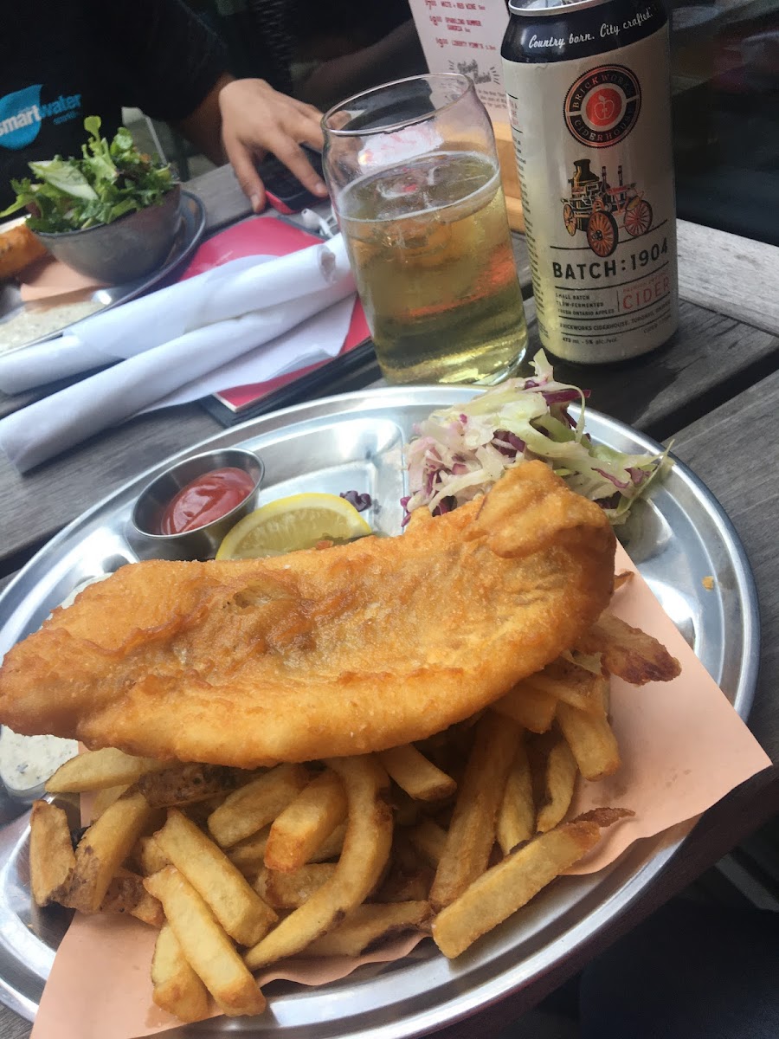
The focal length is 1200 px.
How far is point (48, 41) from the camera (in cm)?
104.2
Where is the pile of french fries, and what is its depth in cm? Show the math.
Position in the image: (342, 833)
Endpoints: (35, 900), (674, 672)
Apparent size = sqrt((674 - 35)**2 + (900 - 672)**2) = 678 px
Physical size ~ 22.1 cm
Distance = focal length * physical size / apparent size = 1200 * 22.1 / 678 = 39.1 cm
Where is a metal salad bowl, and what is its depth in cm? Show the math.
Position in the image: (119, 242)
Endpoints: (55, 258), (180, 222)
Apparent size = sqrt((180 - 55)**2 + (258 - 222)**2) = 130 px
Physical size ~ 8.1 cm
Distance = focal length * physical size / apparent size = 1200 * 8.1 / 130 = 74.8 cm
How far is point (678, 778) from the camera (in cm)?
38.8
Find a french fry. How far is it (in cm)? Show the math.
Position in the image: (349, 864)
Endpoints: (254, 968), (386, 775)
Apparent size = sqrt((386 - 254)**2 + (968 - 775)**2) = 234 px
Physical size ~ 7.4 cm
Distance = focal length * physical size / apparent size = 1200 * 7.4 / 234 = 37.9 cm
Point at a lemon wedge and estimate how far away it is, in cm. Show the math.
Position in the image: (292, 526)
Endpoints: (219, 545), (358, 513)
Apparent size = sqrt((358 - 219)**2 + (545 - 513)**2) = 143 px
Physical size ~ 6.2 cm
Distance = focal length * physical size / apparent size = 1200 * 6.2 / 143 = 52.0 cm
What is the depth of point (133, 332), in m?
0.659
